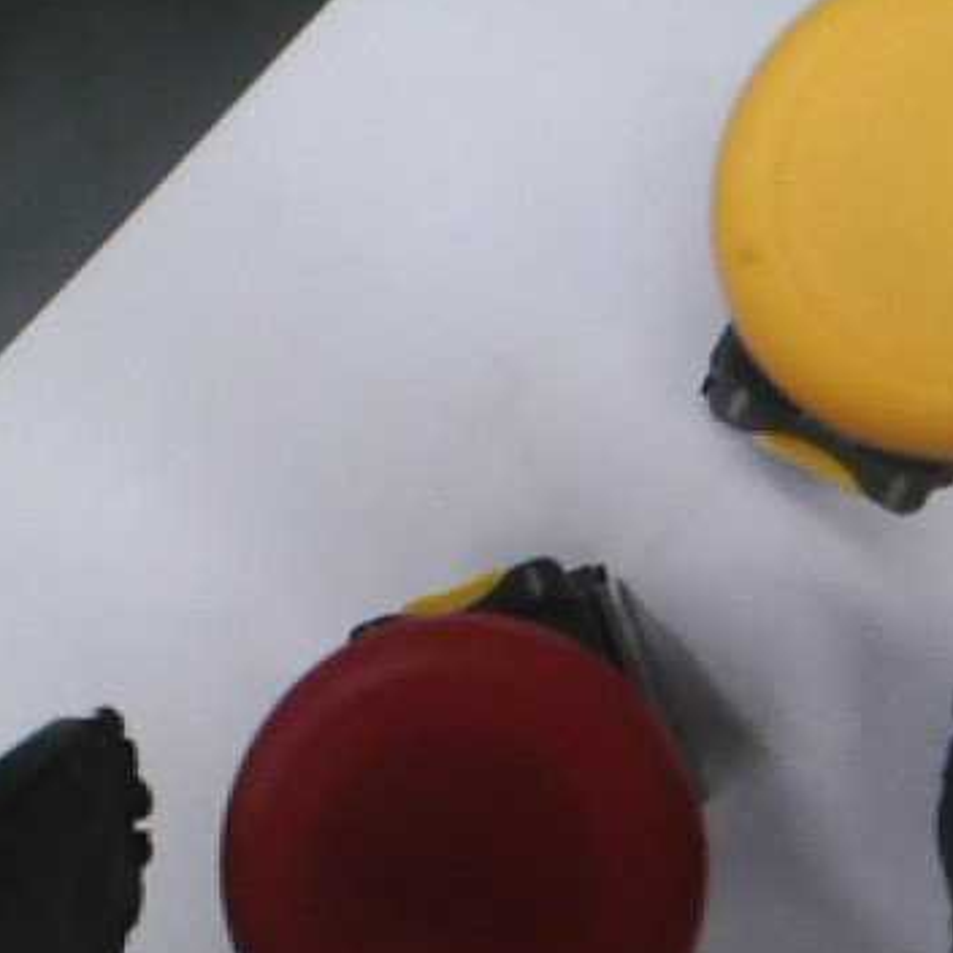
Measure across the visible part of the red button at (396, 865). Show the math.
Physical size ≈ 3.7 cm
Edge pixels: (223, 865), (705, 865)
Size in pixels = 705 - 223 = 482 px
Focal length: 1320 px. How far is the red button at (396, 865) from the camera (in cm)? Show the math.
Distance from the camera = focal length × physical size / size in pixels = 1320 × 3.7 / 482 = 10.1 cm
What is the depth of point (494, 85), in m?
0.179
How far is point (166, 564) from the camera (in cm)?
18.4
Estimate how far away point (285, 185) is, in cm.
18.3
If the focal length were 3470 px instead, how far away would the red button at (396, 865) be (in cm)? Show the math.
Distance from the camera = focal length × physical size / size in pixels = 3470 × 3.7 / 482 = 26.6 cm
